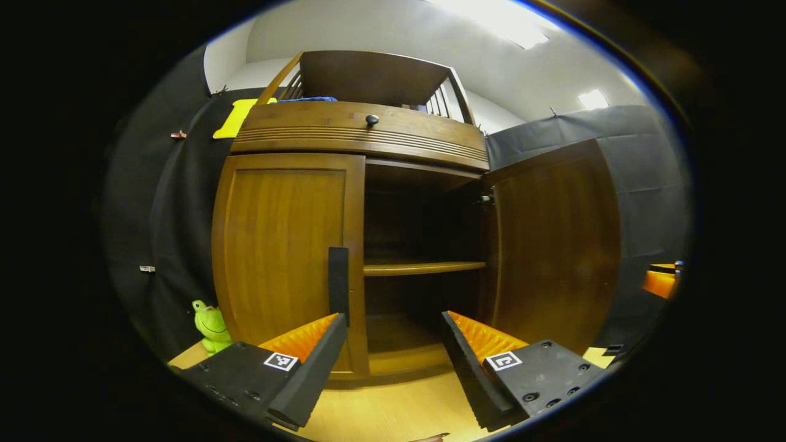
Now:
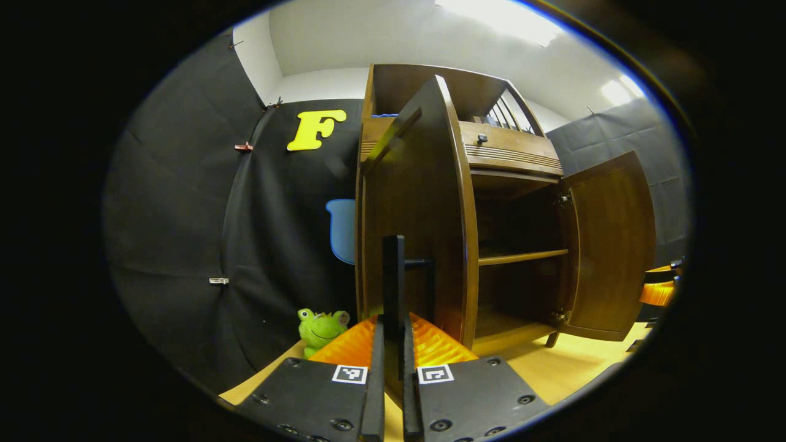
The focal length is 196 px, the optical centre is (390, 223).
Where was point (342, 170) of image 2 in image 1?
hidden
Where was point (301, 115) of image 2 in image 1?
[235, 103]
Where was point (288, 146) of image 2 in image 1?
[215, 134]
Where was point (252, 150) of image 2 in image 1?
[185, 138]
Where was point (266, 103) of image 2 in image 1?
[212, 91]
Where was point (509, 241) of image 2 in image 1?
[425, 245]
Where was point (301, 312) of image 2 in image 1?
[194, 303]
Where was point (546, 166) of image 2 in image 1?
[467, 158]
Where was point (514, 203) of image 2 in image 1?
[432, 202]
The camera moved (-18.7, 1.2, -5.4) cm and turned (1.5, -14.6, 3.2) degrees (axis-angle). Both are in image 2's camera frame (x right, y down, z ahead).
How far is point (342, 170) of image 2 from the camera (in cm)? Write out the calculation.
Same point in image 1: hidden, so can't triangulate
Depth ≈ 85.5 cm
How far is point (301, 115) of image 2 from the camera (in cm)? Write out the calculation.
Same point in image 1: (235, 103)
Lens distortion: too large to triangulate
Depth ≈ 87.2 cm
